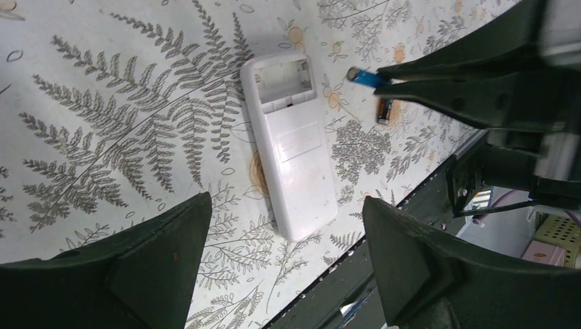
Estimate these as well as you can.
- Looking at this photo, what's the depth of the point at [193, 281] (cm)? Answer in a sentence.
- The point at [193, 281] is at a depth of 12.3 centimeters.
- What's the camera depth reading for the point at [371, 159] (cm)? Answer in a sentence.
- Along the camera's viewing axis, the point at [371, 159] is 28.8 centimeters out.
- Ranking the point at [300, 195] and the point at [523, 86] by distance from the camera, which comes out farther? Answer in a sentence.
- Between the point at [300, 195] and the point at [523, 86], the greater distance from the camera belongs to the point at [300, 195].
